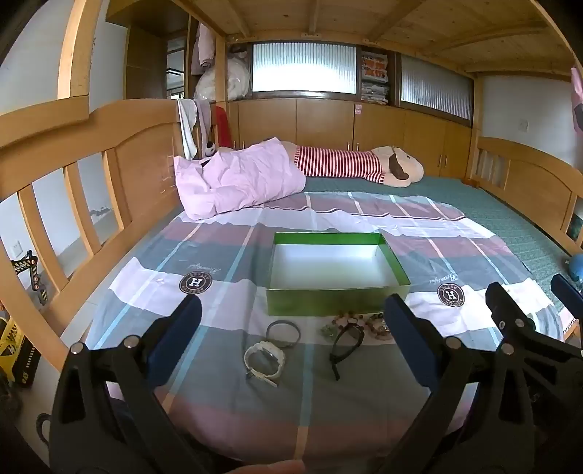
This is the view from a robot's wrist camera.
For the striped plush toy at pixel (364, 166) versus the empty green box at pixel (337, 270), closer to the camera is the empty green box.
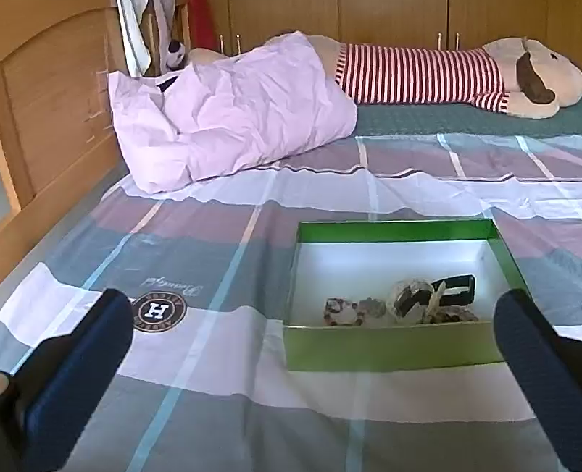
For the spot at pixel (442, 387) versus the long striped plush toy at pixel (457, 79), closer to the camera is the spot at pixel (442, 387).
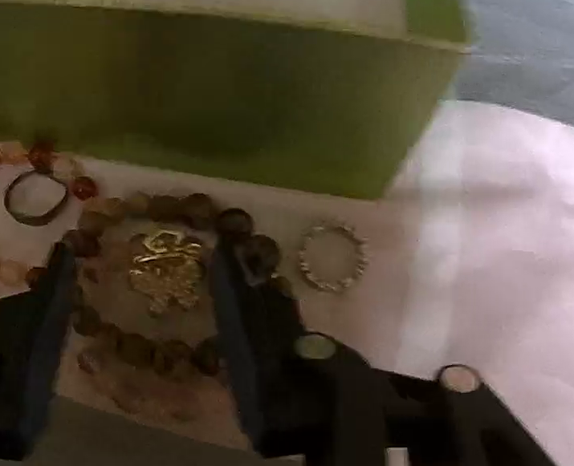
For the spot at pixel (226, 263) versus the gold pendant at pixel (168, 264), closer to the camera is the spot at pixel (226, 263).
